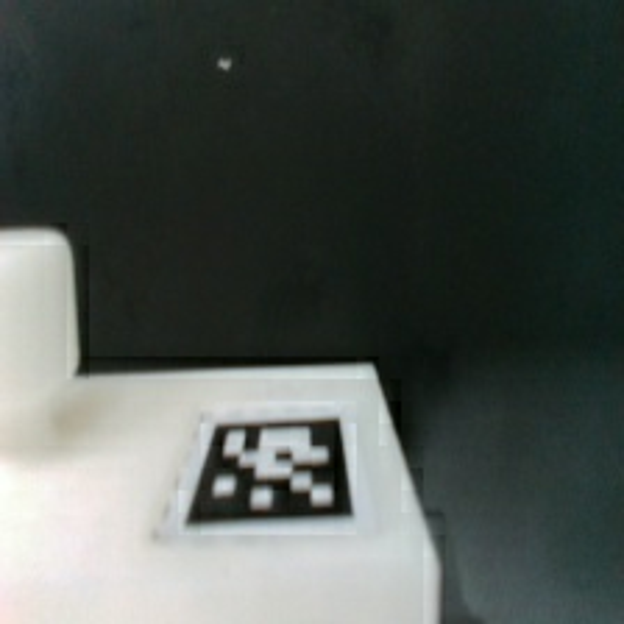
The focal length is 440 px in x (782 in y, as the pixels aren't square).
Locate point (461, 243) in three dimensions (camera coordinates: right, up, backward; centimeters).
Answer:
(3.1, 0.8, -9.4)

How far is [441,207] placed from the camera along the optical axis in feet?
0.30

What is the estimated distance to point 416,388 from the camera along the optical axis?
0.10 metres

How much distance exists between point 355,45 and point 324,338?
0.04m

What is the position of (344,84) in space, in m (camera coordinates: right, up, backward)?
(0.006, 0.025, -0.089)

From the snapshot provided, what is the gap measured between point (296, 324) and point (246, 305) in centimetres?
1.1

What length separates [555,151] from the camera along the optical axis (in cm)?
9.2

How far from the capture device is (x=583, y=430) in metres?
0.10

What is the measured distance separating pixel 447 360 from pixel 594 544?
44mm

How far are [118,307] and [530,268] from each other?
8.8cm

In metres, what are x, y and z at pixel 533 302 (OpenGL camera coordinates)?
(0.047, 0.001, -0.096)

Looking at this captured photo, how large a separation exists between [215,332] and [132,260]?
0.063 ft

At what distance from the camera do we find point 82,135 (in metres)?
0.09

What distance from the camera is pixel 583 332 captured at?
0.10 m

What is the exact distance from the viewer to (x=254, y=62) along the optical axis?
3.48 inches

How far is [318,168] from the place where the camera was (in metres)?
0.09

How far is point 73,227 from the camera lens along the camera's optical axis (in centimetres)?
9.2

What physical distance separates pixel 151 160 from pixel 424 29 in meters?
0.06
